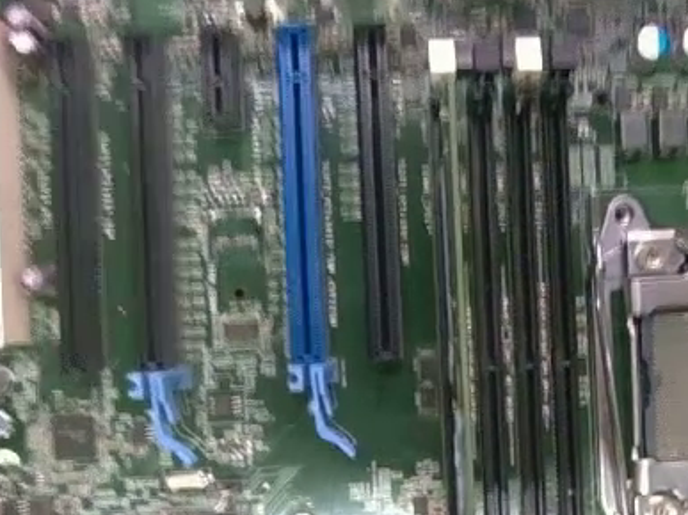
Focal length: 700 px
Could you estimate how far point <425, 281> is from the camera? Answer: 19.1 cm
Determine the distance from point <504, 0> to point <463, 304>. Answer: 8.5 cm
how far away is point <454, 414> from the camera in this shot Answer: 18.7 cm
